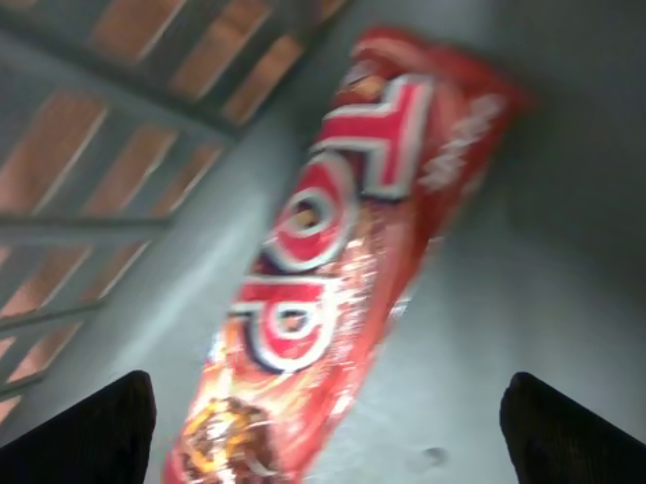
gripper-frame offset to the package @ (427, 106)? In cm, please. right by 2.7 centimeters / up by 5.5 centimeters / forward by 4.3 centimeters
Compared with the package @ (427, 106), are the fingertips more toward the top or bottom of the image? bottom
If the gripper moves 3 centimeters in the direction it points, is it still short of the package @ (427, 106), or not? yes
